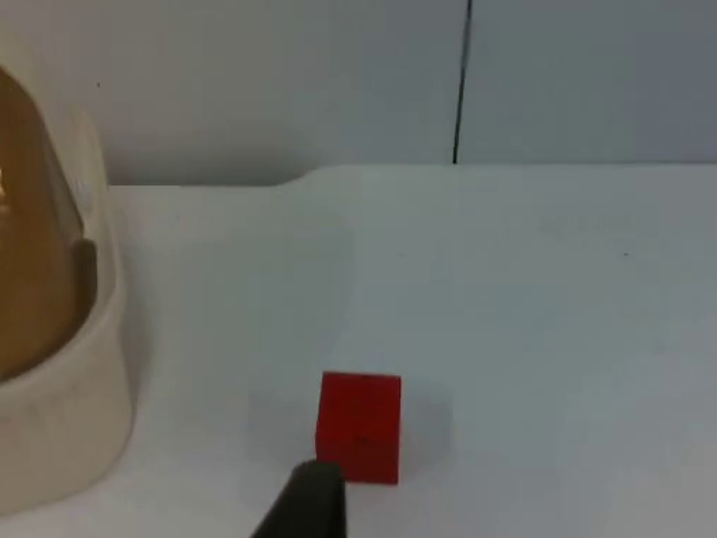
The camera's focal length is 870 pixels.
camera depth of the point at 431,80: 69.9 centimeters
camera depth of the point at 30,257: 44.9 centimeters
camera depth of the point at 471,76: 69.6 centimeters
